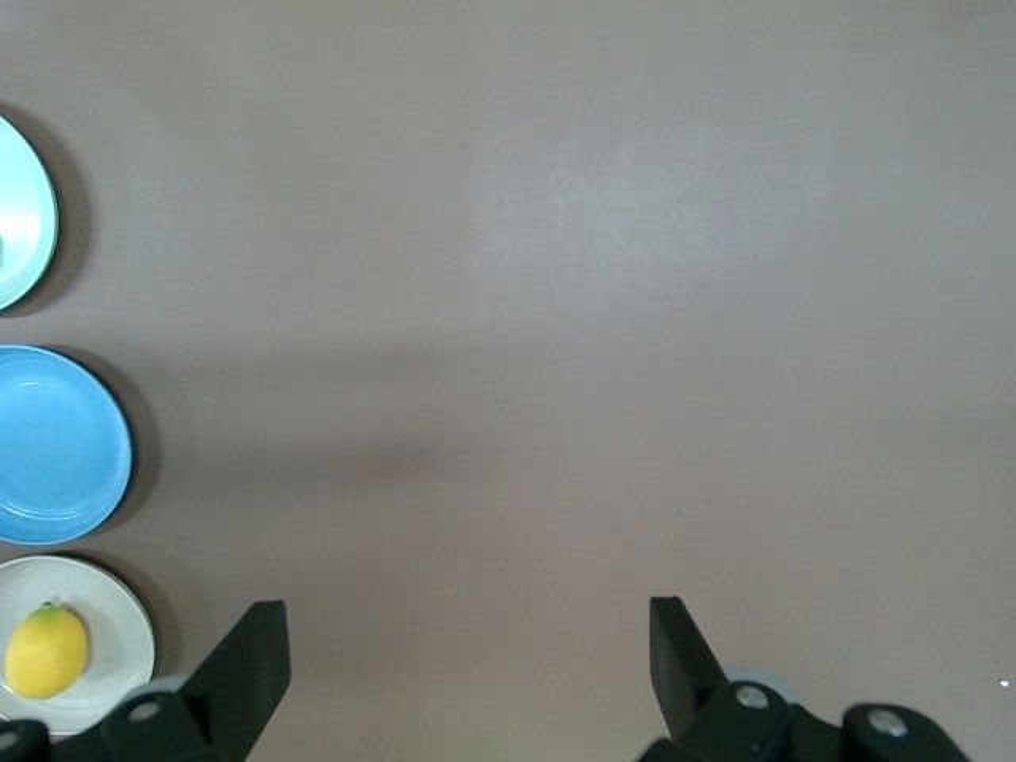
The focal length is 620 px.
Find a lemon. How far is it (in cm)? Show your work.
Position in the image: (48, 650)
Endpoints: (46, 604), (46, 697)
Apparent size = 697 - 604 = 93 px
Physical size ≈ 8.7 cm
Depth = focal length · physical size / apparent size = 620 · 8.7 / 93 = 58.0 cm
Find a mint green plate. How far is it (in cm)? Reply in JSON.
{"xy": [26, 191], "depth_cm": 56.5}
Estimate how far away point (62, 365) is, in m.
0.579
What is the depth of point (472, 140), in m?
0.562
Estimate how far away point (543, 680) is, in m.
0.656
